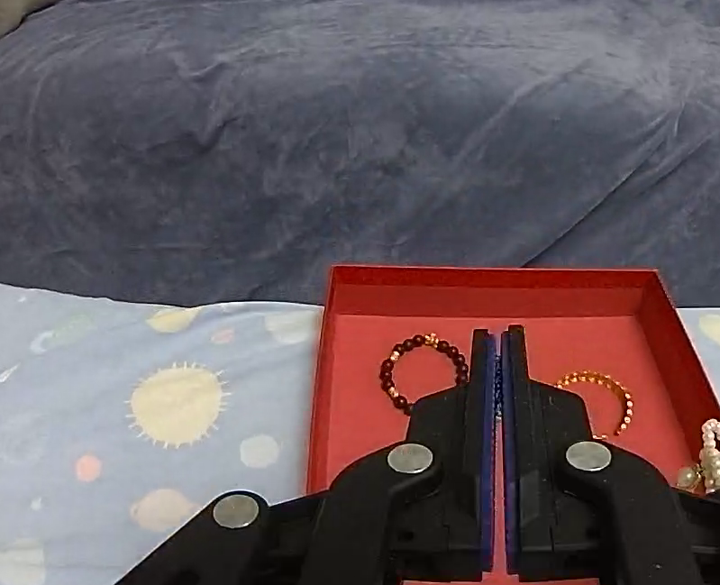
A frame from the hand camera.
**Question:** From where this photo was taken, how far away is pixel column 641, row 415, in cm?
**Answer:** The camera is 33.9 cm from pixel column 641, row 415.

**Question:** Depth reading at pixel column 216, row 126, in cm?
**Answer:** It's about 75.5 cm away.

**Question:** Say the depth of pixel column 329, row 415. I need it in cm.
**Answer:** Depth: 35.1 cm.

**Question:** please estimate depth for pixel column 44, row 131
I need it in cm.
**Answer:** Somewhere near 76.4 cm.

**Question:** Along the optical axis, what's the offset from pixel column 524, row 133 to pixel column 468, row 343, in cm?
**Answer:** Roughly -34.0 cm.

